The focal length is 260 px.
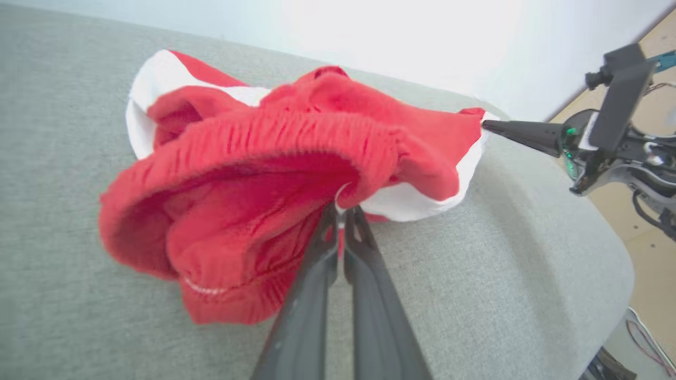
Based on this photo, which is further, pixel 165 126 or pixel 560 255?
pixel 560 255

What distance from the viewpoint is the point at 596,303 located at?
290mm

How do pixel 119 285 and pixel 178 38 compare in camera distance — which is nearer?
pixel 119 285

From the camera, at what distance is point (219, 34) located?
436 millimetres

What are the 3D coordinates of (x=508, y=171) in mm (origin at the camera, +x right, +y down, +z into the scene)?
(242, -17, 362)

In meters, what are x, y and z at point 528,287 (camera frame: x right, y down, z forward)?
(0.181, 0.099, 0.239)

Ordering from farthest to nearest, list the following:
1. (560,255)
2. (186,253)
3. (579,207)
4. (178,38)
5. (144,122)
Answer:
(579,207) > (560,255) > (178,38) > (144,122) > (186,253)

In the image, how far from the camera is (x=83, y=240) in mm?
117

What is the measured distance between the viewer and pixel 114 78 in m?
0.185

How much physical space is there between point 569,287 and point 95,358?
0.398 m

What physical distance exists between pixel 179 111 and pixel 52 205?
81 millimetres

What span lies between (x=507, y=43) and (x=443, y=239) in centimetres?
77.7

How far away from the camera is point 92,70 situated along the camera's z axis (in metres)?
0.182

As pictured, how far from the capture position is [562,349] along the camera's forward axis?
0.225m

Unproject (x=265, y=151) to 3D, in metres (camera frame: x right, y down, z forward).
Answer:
(-0.022, -0.010, 0.079)

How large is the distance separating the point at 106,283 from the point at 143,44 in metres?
0.221

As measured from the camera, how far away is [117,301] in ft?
0.363

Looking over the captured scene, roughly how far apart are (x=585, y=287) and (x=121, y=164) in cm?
46.1

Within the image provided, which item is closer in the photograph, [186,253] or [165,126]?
[186,253]

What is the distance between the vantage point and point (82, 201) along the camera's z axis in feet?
0.415

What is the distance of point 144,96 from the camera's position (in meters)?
0.129

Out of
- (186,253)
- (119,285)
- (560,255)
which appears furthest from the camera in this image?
(560,255)

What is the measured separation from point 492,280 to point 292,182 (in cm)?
21.1
